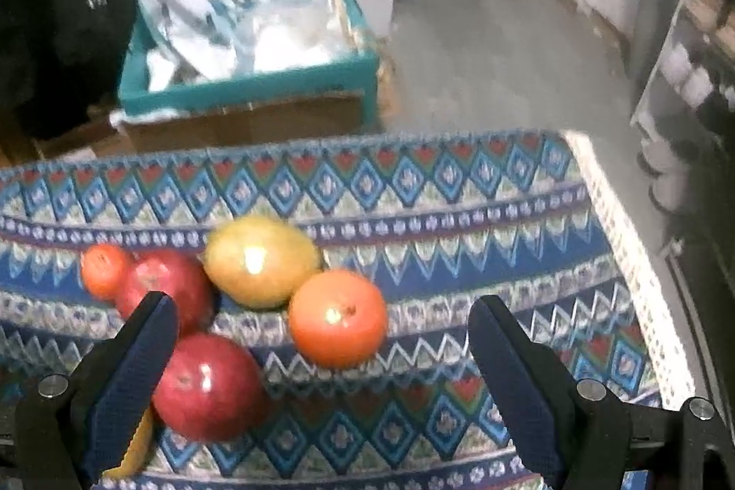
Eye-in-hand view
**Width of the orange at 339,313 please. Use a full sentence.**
The true width of the orange at 339,313 is 0.064 m.

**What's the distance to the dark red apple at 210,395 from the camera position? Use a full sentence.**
The dark red apple at 210,395 sits 0.221 m from the camera.

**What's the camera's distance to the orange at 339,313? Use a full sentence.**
The estimated depth of the orange at 339,313 from the camera is 0.259 m.

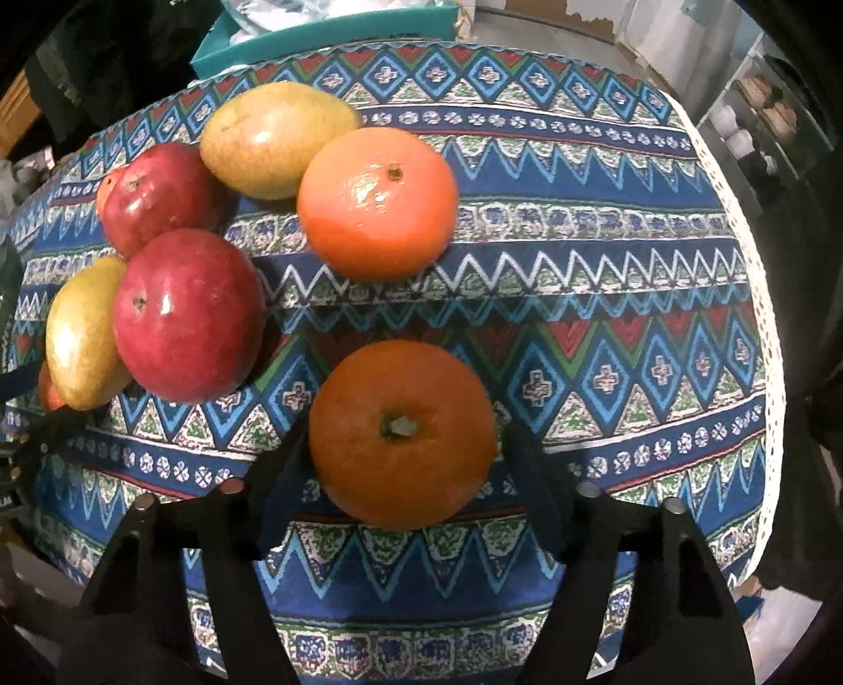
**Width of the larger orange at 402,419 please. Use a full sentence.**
The true width of the larger orange at 402,419 is 0.058 m.

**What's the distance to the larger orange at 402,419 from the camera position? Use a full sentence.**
The larger orange at 402,419 sits 0.086 m from the camera.

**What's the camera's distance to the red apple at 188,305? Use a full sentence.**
The estimated depth of the red apple at 188,305 from the camera is 0.094 m.

